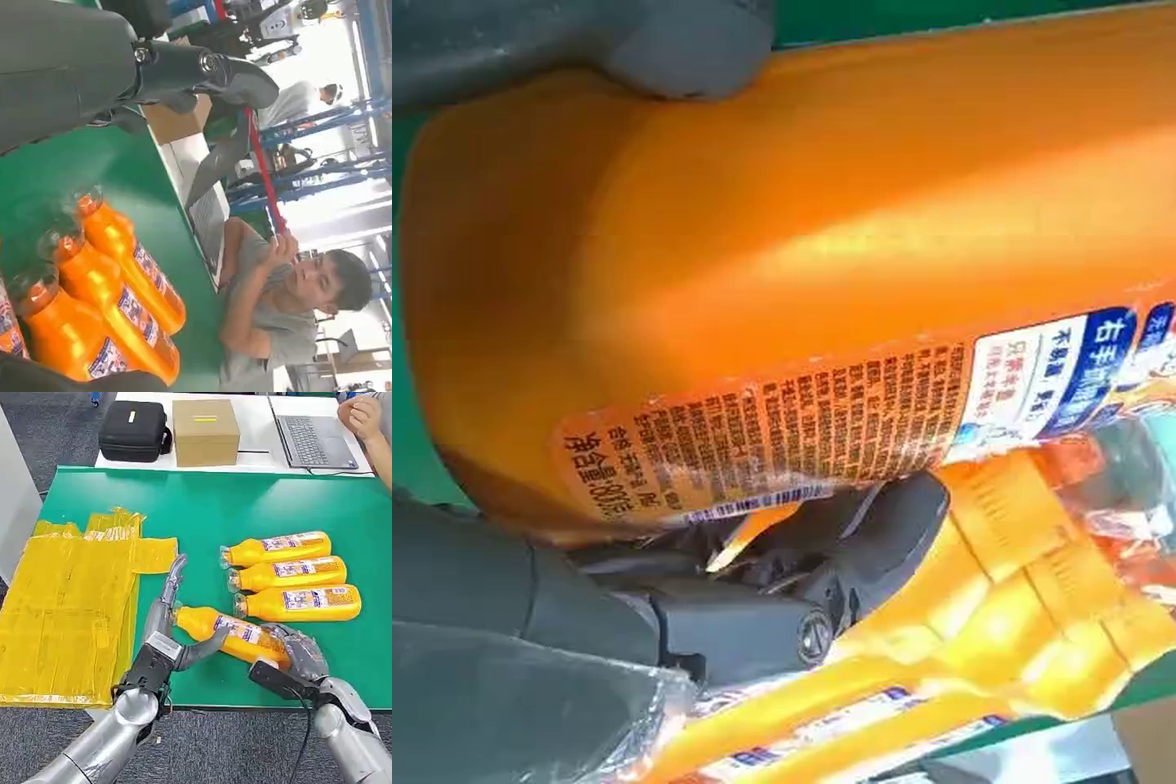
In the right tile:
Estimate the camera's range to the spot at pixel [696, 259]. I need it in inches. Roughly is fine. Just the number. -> 4
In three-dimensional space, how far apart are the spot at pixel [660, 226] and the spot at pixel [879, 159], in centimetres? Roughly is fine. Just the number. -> 3
